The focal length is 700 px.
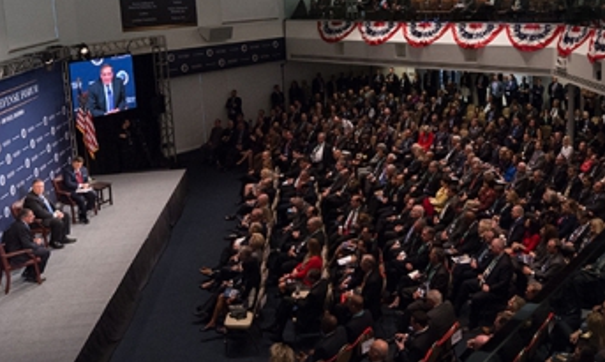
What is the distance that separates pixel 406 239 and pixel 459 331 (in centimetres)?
298

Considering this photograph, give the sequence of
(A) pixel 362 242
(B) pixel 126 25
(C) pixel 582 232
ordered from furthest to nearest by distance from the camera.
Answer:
(B) pixel 126 25
(A) pixel 362 242
(C) pixel 582 232

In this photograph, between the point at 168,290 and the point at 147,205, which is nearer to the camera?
the point at 168,290

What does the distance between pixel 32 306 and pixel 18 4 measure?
597cm

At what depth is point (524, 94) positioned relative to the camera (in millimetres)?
17969

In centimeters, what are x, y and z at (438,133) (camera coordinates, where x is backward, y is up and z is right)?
(-1591, 110, 317)

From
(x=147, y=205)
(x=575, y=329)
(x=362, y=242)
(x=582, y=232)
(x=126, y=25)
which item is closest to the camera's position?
(x=575, y=329)

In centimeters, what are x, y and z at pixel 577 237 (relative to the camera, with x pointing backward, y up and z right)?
(-837, -71, 342)

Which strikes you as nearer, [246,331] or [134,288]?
[246,331]

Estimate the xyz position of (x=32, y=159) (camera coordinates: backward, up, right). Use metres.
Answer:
(-13.72, 0.44, -4.78)

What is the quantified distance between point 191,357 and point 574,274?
8435 millimetres

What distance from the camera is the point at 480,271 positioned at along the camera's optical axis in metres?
9.21

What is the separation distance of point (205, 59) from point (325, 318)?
13.0 m

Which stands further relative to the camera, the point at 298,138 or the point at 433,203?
the point at 298,138

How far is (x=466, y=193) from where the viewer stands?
12.3 meters

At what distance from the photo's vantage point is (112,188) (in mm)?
15940

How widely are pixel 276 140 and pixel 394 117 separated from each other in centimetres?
311

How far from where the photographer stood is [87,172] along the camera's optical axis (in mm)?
15171

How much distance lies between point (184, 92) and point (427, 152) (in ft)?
26.4

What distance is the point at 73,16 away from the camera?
1635cm

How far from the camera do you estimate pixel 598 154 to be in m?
12.9

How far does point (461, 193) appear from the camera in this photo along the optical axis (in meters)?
12.3

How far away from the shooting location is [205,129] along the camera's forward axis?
20.3 m
